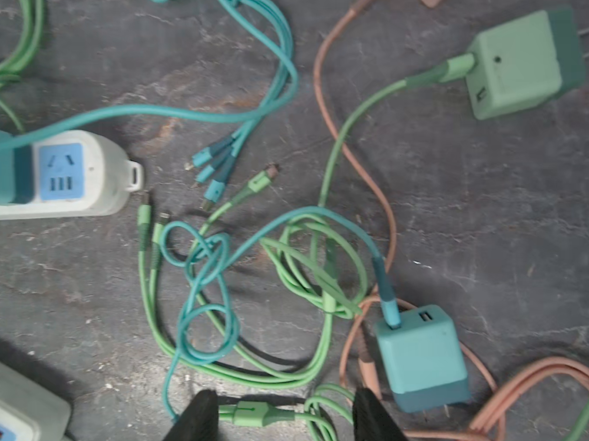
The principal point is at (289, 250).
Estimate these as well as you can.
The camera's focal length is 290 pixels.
Q1. Suppose the fingertips of the gripper sit at the origin. Along the camera axes, x forward, y left, z up, where is the teal plug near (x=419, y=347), in inches?
A1. (2.5, -2.9, -0.1)

Q2. Estimate the green adapter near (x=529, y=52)'s position minus the fingertip point, component-wise along the camera axes x forward, y left, z up, in inches.
A2. (2.3, -5.1, 5.7)

